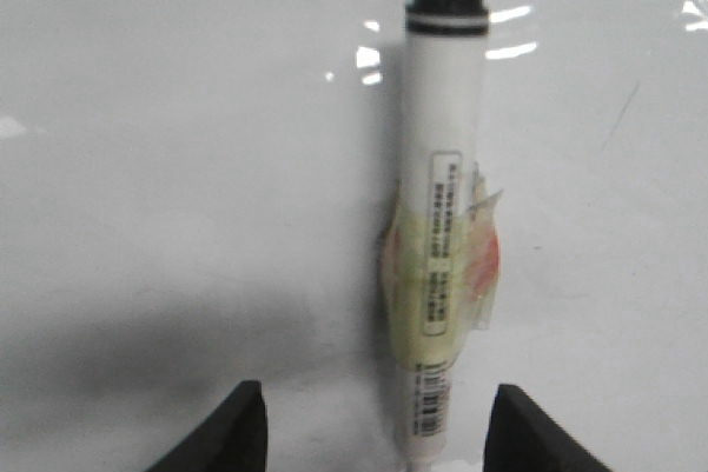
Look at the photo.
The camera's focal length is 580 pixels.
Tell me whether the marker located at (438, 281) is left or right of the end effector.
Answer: right
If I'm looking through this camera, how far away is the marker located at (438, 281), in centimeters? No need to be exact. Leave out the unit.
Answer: 13
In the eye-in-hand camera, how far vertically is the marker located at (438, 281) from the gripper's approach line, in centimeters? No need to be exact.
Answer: up: 2
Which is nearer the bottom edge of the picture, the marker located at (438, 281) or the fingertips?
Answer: the fingertips
